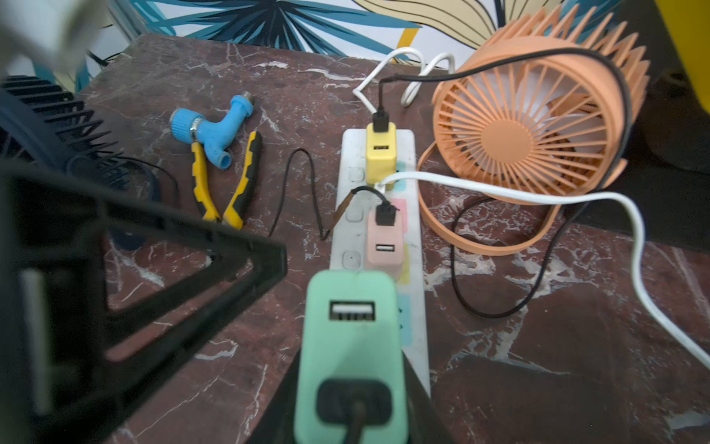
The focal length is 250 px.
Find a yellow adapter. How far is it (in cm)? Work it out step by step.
Pixel: (381, 153)
Endpoints: (365, 153), (396, 153)
Size in pixels = 396 - 365 = 31 px
Real size: about 2.5 cm
Depth = focal length * real size / size in pixels = 250 * 2.5 / 31 = 20.2 cm
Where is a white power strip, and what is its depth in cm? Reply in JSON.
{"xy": [348, 233], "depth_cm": 22.5}
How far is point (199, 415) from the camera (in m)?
0.196
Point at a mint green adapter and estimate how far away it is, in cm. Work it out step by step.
Pixel: (351, 349)
Endpoints: (300, 357), (402, 357)
Size in pixels = 402 - 300 = 102 px
Real size: about 2.6 cm
Depth = focal length * real size / size in pixels = 250 * 2.6 / 102 = 6.4 cm
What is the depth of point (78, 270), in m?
0.061
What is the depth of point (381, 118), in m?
0.203
